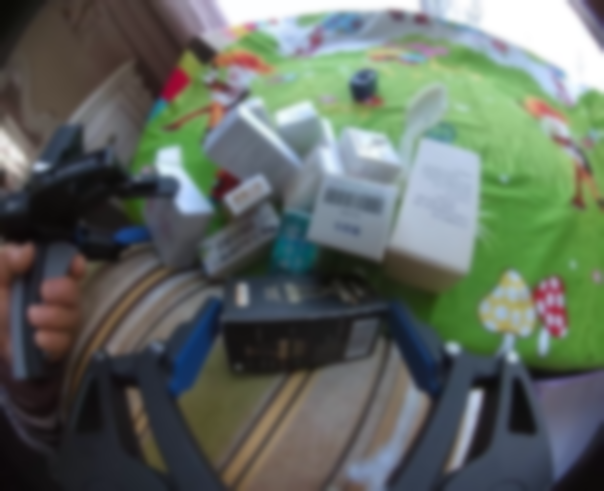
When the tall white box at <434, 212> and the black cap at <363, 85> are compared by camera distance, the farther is the black cap.
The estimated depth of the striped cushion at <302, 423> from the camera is 8.5 cm.
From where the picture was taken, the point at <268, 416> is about 8.8 cm away.
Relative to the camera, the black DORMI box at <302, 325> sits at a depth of 10.1 cm.
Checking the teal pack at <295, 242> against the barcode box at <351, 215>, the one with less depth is the barcode box.
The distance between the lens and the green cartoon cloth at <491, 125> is 19.9 cm.
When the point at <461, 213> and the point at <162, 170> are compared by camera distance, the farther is the point at <162, 170>.
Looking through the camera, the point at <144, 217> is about 20.8 cm away.
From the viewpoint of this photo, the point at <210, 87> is 35.0 cm away.
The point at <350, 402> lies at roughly 9.4 cm from the camera.
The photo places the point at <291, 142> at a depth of 21.7 cm.
